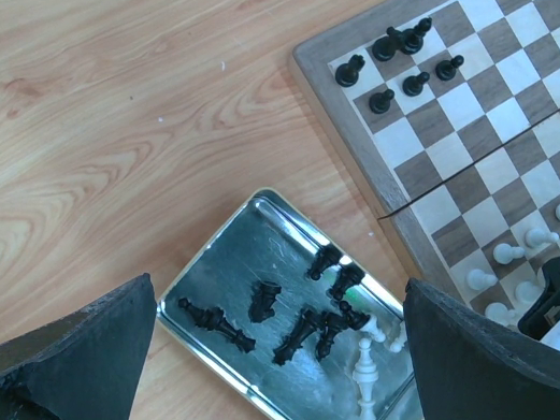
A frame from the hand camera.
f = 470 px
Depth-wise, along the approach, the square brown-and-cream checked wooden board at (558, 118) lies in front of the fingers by 23 centimetres.
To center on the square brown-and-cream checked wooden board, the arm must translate right.
